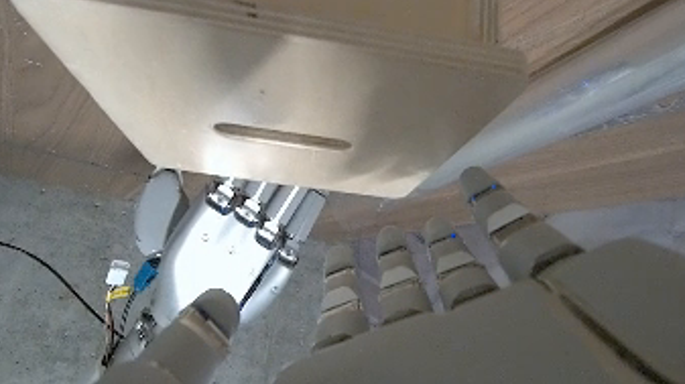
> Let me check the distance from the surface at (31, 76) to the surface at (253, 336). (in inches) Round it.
29
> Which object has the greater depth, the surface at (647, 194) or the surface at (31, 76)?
surface at (647, 194)
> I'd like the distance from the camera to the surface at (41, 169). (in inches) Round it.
29
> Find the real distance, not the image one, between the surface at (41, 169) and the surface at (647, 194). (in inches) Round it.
35
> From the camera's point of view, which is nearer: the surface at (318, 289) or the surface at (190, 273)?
surface at (190, 273)
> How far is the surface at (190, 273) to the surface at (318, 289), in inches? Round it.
33
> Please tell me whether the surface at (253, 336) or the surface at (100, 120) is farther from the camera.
surface at (253, 336)
